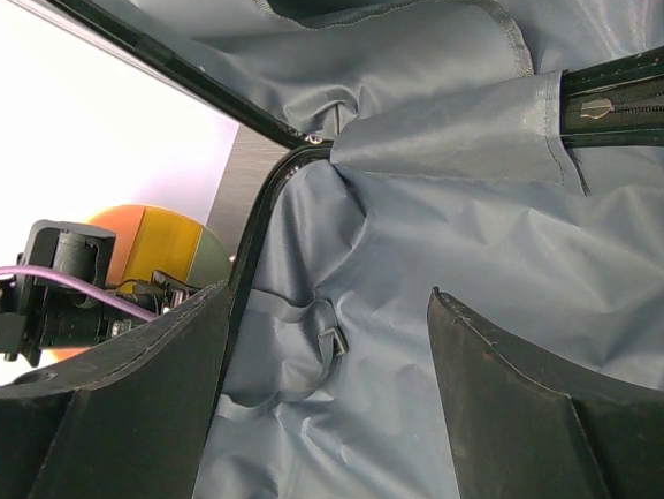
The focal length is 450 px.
Seen from the camera, pixel (468, 387) lies at a depth of 0.10 m.
Between pixel (198, 423) and pixel (539, 231), the one closer to the camera is pixel (198, 423).
Pixel (468, 387) and pixel (520, 219) sit about 0.29 m from each other.
From the camera's viewpoint, the closer of pixel (452, 45) and pixel (203, 220) is pixel (452, 45).
A string stretched from pixel (241, 399) to pixel (452, 45) would measure 0.37 m.
Pixel (520, 219) sits 0.36 m from the camera.
Along the camera's viewing axis, pixel (241, 399) is 0.45 m out.
